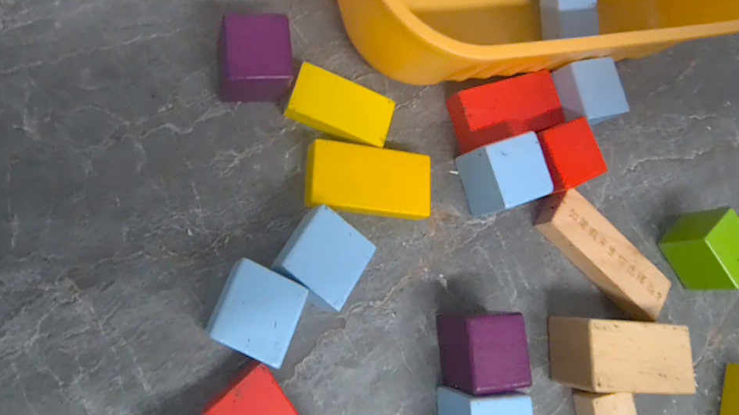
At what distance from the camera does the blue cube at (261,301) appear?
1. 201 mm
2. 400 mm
1
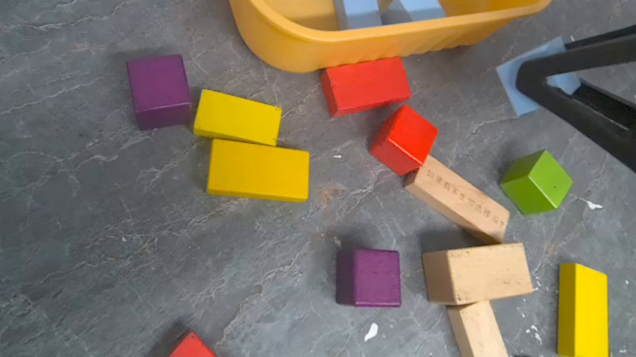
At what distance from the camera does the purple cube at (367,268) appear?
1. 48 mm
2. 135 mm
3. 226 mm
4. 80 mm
3
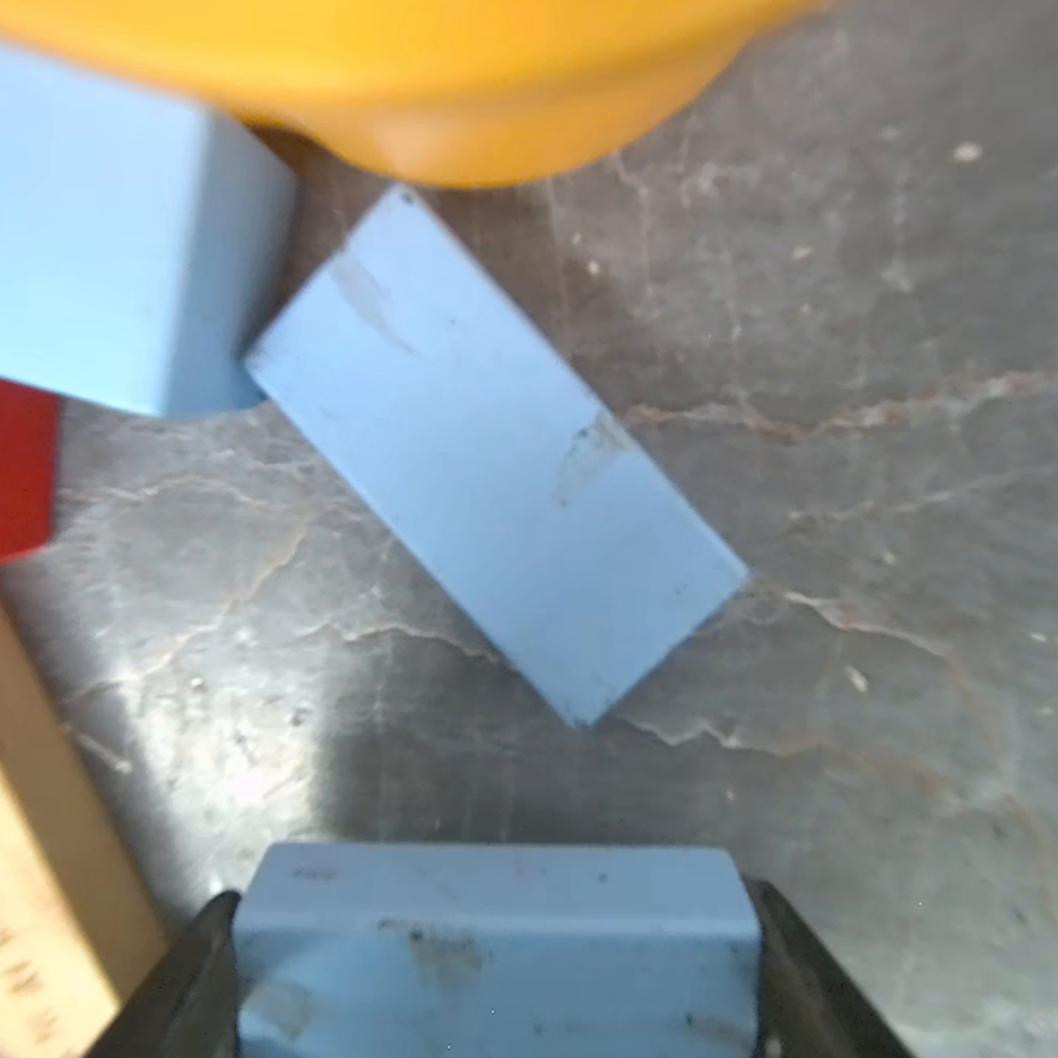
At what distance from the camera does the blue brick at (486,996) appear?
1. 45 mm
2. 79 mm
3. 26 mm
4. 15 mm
2
